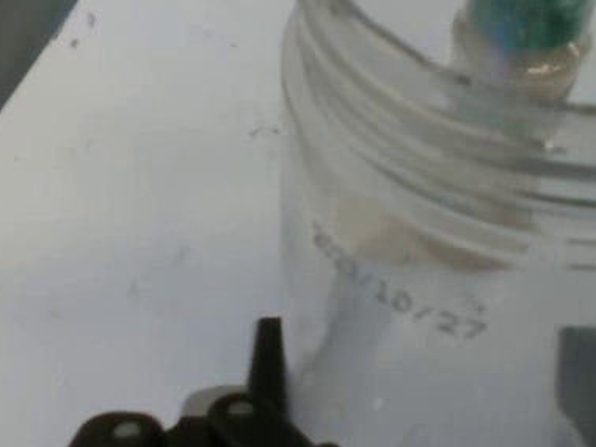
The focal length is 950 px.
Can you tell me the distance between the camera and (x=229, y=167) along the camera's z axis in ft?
1.093

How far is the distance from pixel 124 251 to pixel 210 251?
0.028m

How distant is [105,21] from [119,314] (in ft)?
0.477

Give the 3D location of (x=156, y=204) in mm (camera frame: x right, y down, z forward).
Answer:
(-48, -6, 320)

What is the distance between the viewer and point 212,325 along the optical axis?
28.9 centimetres

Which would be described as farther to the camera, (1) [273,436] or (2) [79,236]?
(2) [79,236]

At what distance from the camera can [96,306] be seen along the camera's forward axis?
29.2cm

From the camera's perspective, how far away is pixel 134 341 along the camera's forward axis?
28.5 centimetres

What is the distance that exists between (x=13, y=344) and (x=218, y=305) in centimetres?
6.3

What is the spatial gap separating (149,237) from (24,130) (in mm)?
70

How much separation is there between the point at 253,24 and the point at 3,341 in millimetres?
170

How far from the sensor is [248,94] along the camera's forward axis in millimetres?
357

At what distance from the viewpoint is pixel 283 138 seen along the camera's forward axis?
343mm

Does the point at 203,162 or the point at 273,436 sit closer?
the point at 273,436

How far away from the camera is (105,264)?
0.303 m

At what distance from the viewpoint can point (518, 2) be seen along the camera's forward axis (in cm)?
24.1

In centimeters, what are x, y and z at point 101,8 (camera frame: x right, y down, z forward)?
(-8.1, -8.9, 38.7)

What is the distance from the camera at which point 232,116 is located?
350 mm

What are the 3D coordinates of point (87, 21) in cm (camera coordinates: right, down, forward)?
(-8.6, -8.3, 38.1)
